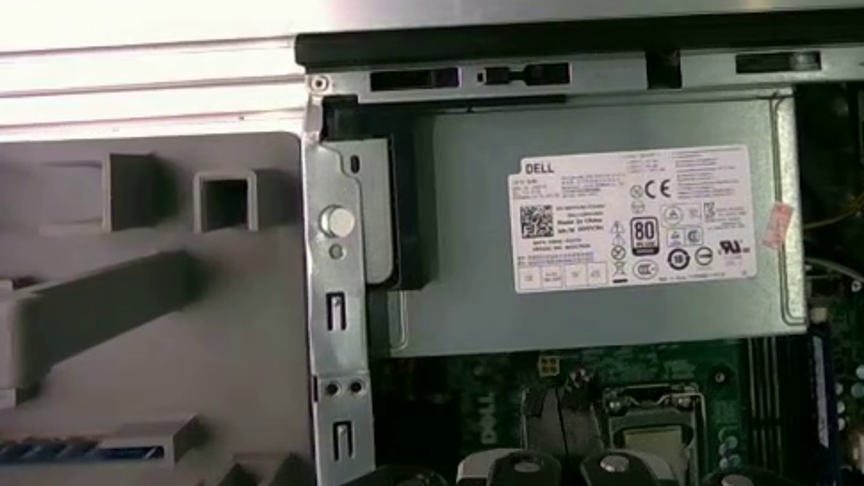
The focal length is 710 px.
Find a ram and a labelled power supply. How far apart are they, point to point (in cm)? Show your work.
Ram: pixel (25, 451), depth ~ 35.3 cm
Labelled power supply: pixel (594, 239), depth ~ 22.4 cm
Offset in the image plane ~ 29.9 cm
Depth offset = 35.3 - 22.4 = 12.9 cm
Total distance = sqrt(offset in the image plane**2 + depth offset**2) = sqrt(29.9**2 + 12.9**2) = 32.6 cm
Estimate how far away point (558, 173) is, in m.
0.224
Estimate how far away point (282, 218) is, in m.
0.371
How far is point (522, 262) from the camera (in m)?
0.223
